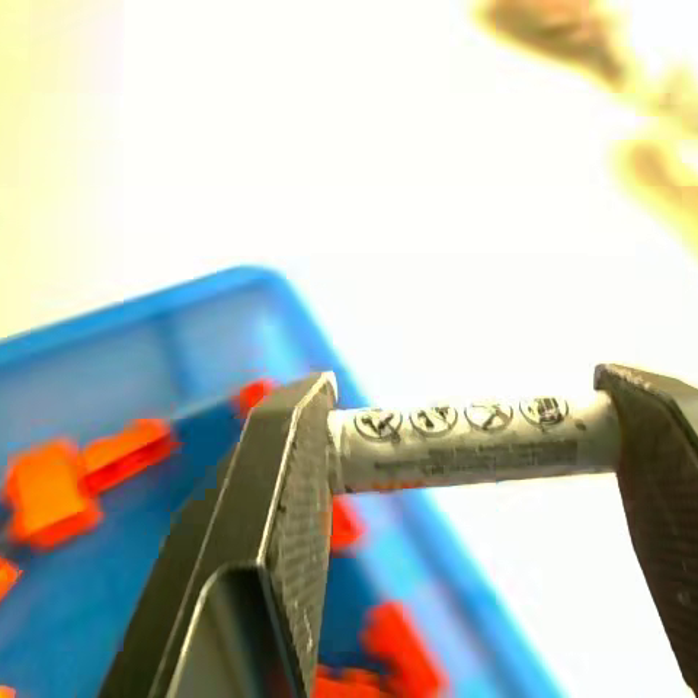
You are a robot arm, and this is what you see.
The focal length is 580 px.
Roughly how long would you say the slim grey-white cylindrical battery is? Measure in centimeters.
Around 5cm.

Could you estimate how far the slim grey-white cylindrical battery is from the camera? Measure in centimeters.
Around 9cm.

